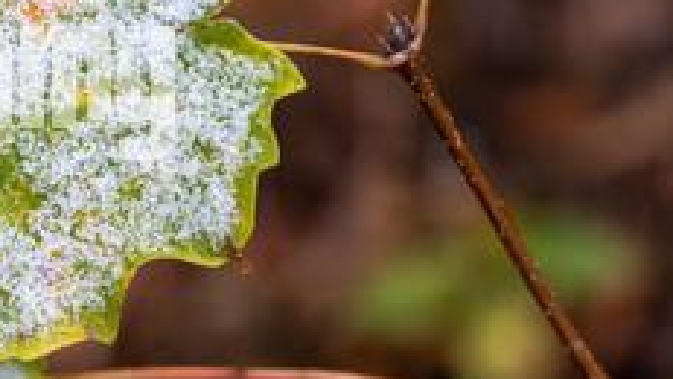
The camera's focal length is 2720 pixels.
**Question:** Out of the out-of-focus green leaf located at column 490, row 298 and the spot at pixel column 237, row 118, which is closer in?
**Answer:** the spot at pixel column 237, row 118

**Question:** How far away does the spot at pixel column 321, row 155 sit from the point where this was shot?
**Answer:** 46.2 cm

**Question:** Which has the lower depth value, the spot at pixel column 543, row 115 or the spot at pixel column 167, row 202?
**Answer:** the spot at pixel column 167, row 202

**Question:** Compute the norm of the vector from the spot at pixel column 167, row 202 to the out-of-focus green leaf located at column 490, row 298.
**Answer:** 20.4 cm

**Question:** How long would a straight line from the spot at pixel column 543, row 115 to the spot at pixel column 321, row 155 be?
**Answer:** 3.8 cm

